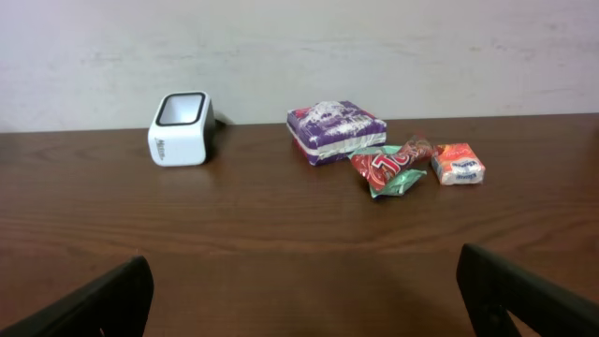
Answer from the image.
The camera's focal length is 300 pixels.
Of the spot at (308,191) and the spot at (181,79), nearest the camera position is the spot at (308,191).
From where the picture was taken, the spot at (149,278) is about 3.7 inches away.
In the comparison between the spot at (521,162) and the spot at (229,315), the closer to the camera is the spot at (229,315).
